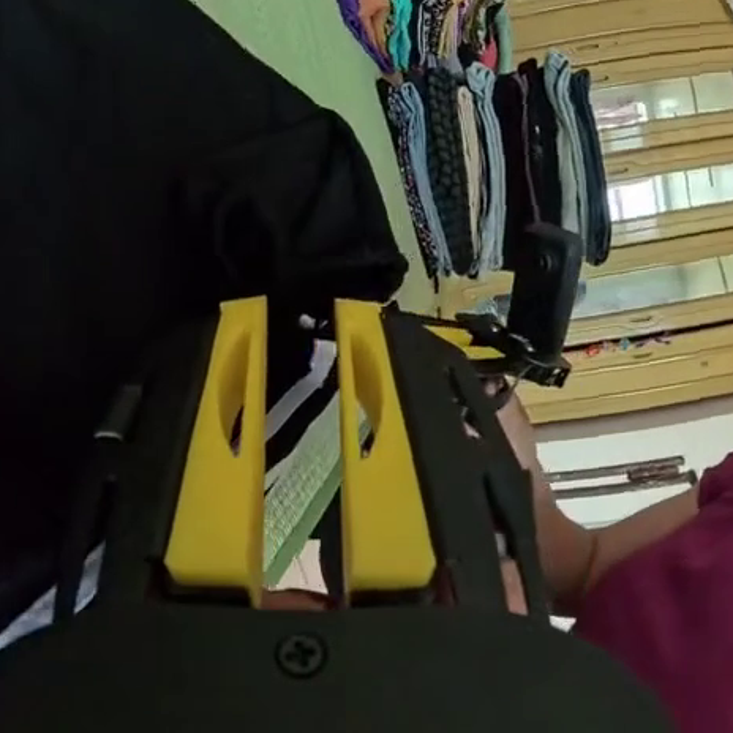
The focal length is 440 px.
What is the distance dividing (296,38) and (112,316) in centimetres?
49.3

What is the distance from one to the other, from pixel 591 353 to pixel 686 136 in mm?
1127

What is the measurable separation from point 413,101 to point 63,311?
95.2 cm

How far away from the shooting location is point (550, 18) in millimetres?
1545

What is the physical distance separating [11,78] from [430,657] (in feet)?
0.751

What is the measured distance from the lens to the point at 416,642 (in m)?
0.053

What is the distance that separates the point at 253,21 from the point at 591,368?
85.26 inches

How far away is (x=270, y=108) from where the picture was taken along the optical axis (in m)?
0.326

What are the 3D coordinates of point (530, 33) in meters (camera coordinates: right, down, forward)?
(0.800, -1.467, 1.616)

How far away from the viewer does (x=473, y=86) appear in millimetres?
846

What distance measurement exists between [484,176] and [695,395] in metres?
1.919

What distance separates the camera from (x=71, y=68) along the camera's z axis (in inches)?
5.87

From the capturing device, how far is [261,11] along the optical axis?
38.7cm

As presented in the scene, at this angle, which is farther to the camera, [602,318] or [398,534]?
[602,318]

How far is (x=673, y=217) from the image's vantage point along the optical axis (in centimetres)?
177.7

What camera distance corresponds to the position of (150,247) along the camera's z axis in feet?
0.694

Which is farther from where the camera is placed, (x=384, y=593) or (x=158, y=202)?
(x=158, y=202)

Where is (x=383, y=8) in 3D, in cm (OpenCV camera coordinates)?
(5.6, -69.0, 69.8)

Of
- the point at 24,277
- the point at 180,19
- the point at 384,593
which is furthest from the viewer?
the point at 180,19

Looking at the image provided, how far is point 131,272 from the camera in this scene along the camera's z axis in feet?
0.653

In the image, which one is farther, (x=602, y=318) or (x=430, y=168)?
(x=602, y=318)

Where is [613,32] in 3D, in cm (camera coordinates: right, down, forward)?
(115.5, -140.9, 146.6)

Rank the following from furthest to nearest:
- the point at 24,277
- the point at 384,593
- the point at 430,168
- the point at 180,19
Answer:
the point at 430,168
the point at 180,19
the point at 24,277
the point at 384,593
